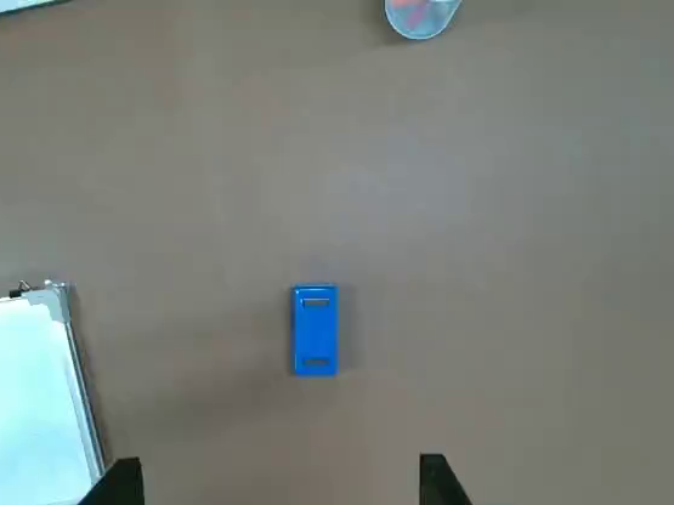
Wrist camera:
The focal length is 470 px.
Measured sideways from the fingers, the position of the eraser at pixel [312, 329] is 9 mm right.
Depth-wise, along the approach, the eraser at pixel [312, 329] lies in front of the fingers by 401 mm.
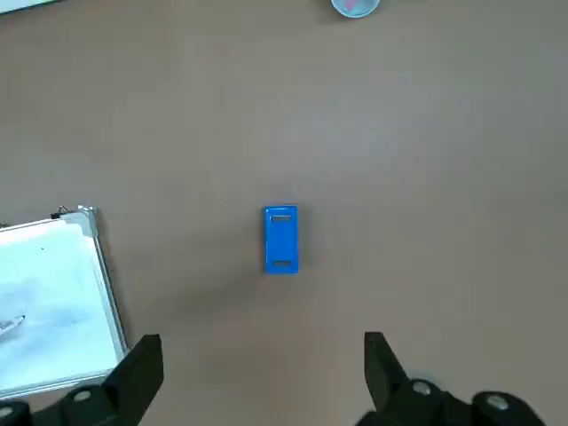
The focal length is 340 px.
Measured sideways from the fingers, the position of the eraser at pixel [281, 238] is 2 mm right.
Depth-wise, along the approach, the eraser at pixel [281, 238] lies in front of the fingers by 385 mm.
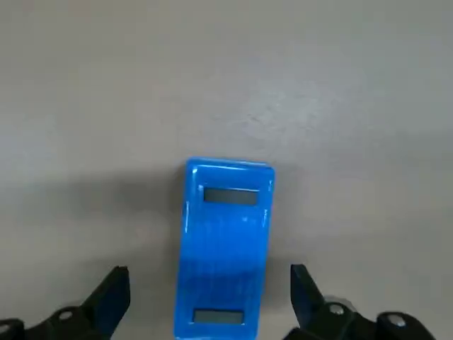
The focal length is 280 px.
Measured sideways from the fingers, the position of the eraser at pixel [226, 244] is 8 mm right.
